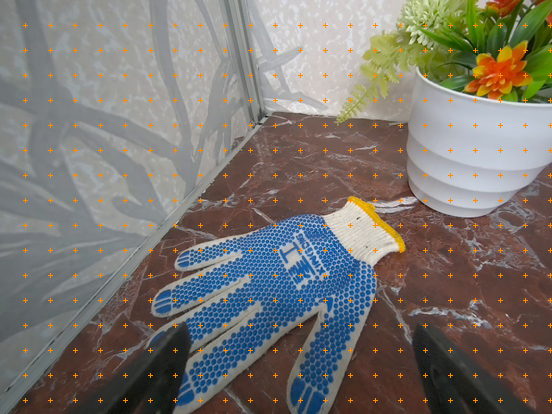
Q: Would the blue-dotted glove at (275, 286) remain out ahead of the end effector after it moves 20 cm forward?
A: No.
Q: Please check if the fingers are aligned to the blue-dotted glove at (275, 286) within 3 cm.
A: No.
